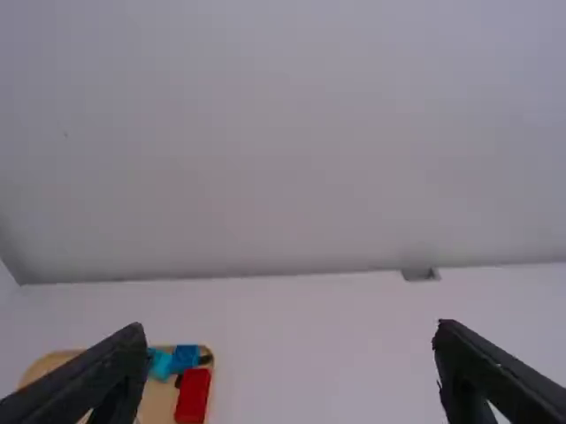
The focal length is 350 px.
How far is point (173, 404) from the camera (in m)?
0.445
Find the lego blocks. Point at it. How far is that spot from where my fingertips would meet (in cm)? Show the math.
Where the fingertips would meet: at (292, 340), depth ≈ 9.5 cm
Lego blocks: at (193, 396), depth ≈ 43.5 cm
Ahead = object depth - fingertip depth = 43.5 - 9.5 = 34.0 cm
Right of the fingertips ≈ -12.4 cm
Down from the fingertips ≈ 19.5 cm
Total distance = √(ahead² + right² + down²) = √(34.0² + (-12.4)² + 19.5²) = 41.1 cm
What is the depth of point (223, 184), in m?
0.567
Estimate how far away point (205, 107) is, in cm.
49.8
